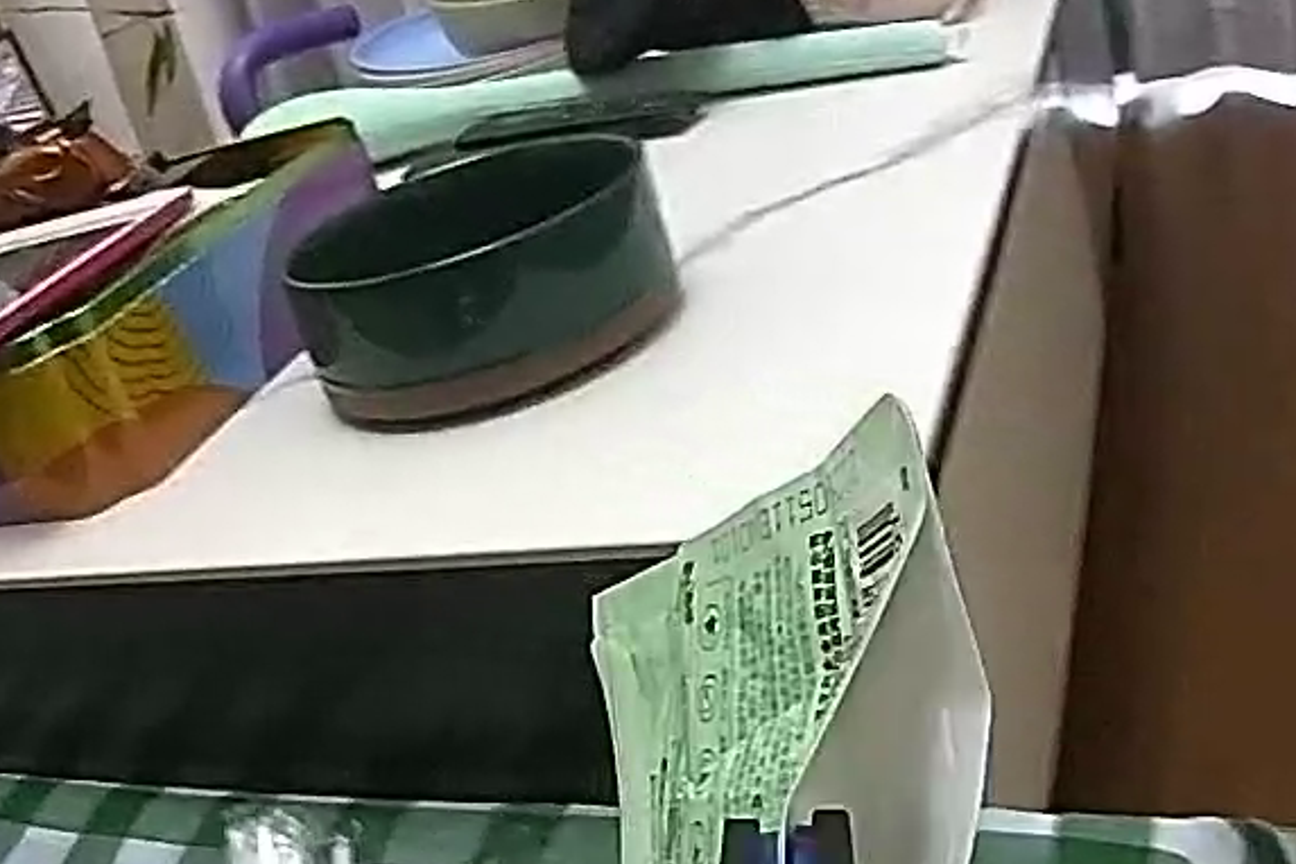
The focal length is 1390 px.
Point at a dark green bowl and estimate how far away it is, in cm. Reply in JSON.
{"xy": [489, 277], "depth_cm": 44.4}
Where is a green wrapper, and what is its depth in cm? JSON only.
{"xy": [783, 627], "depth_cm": 15.8}
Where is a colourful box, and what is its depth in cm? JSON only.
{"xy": [37, 378], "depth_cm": 45.4}
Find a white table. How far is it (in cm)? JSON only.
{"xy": [557, 446], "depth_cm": 43.6}
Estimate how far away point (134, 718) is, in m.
0.479
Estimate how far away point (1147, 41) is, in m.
1.957
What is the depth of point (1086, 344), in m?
0.826
